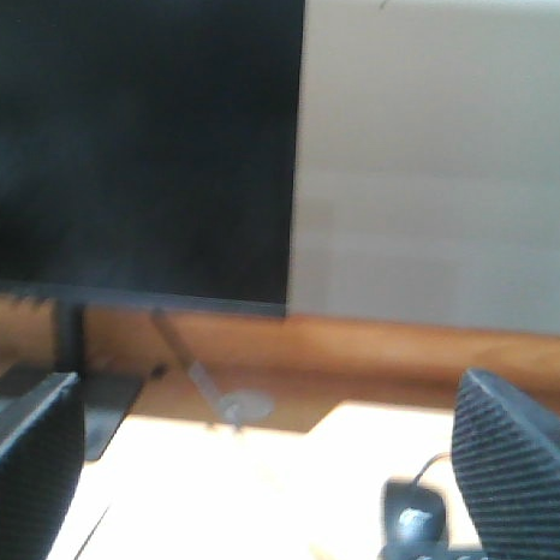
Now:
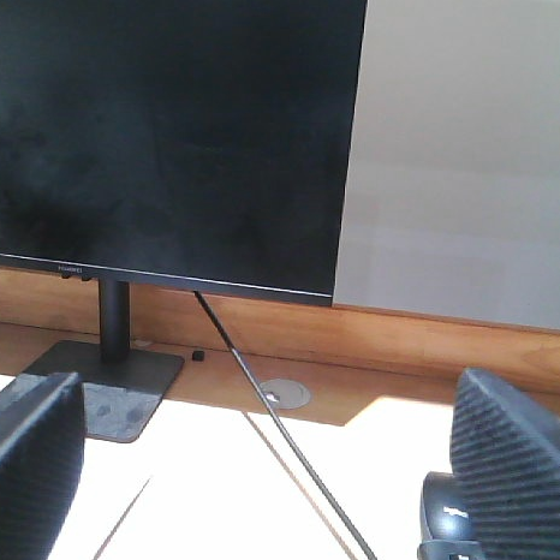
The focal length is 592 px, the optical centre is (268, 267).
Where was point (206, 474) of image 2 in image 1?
[169, 491]
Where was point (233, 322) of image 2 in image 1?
[193, 336]
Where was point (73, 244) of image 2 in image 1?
[26, 266]
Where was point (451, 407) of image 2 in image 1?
[410, 409]
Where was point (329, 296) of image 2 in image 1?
[286, 306]
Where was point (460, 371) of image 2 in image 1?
[418, 373]
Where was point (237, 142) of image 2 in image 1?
[187, 159]
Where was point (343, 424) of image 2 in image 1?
[306, 432]
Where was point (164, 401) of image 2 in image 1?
[126, 419]
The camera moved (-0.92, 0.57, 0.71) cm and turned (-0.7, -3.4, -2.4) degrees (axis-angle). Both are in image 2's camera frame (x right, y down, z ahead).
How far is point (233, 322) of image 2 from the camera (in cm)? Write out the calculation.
Same point in image 1: (193, 336)
Lens distortion: small
Corrected for the turn = (193, 336) rotated by (0.7, 3.4, 2.4) degrees = (226, 326)
Shift in x = 226 - 233 = -7 px, too small to triangulate
Depth by eye ≈ 79.6 cm
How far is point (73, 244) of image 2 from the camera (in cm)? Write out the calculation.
Same point in image 1: (26, 266)
Lens distortion: small
Corrected for the turn = (26, 266) rotated by (0.7, 3.4, 2.4) degrees = (66, 250)
Shift in x = 66 - 73 = -7 px, too small to triangulate
Depth by eye ≈ 60.5 cm
